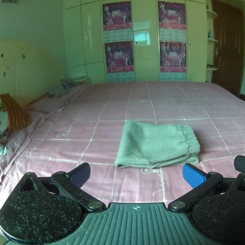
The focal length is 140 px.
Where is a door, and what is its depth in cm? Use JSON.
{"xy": [227, 47], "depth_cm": 192.9}
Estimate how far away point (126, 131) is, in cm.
56.3
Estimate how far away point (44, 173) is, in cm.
43.0
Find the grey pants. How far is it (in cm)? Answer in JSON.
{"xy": [155, 145], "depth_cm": 51.1}
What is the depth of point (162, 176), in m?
0.42
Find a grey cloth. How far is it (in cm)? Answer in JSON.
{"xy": [61, 89], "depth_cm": 119.7}
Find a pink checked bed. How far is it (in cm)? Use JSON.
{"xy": [155, 102], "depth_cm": 93.1}
